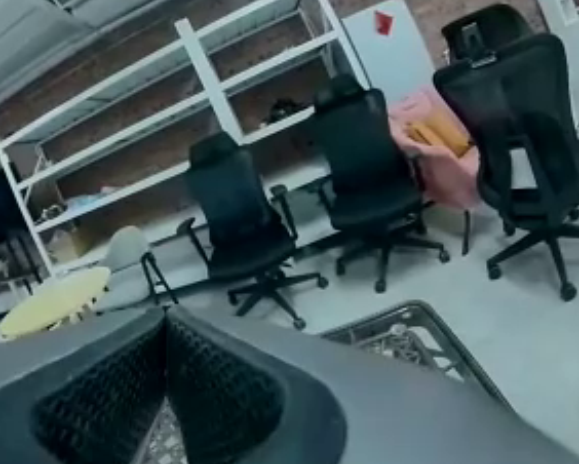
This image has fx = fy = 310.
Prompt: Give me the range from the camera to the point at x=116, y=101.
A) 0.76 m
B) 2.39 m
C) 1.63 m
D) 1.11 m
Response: B) 2.39 m

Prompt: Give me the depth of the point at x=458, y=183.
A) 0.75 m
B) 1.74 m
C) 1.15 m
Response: B) 1.74 m

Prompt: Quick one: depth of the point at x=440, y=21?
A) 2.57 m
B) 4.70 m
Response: A) 2.57 m

